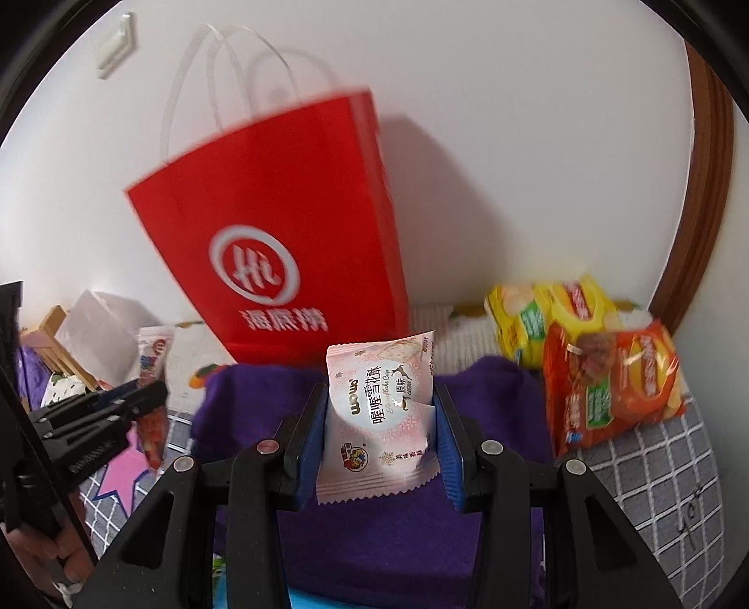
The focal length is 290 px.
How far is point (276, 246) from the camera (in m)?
0.210
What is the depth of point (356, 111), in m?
0.152
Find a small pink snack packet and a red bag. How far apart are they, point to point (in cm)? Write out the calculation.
Small pink snack packet: pixel (380, 426), depth ~ 9.9 cm
Red bag: pixel (271, 223), depth ~ 19.6 cm
Gap across the image ~ 13.6 cm
Depth gap = 19.6 - 9.9 = 9.7 cm
Straight-line distance = sqrt(gap across the image**2 + depth gap**2) = sqrt(13.6**2 + 9.7**2) = 16.7 cm
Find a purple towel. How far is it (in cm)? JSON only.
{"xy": [396, 550], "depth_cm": 18.0}
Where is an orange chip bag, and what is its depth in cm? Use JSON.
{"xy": [607, 381], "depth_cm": 19.7}
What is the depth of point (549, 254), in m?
0.330
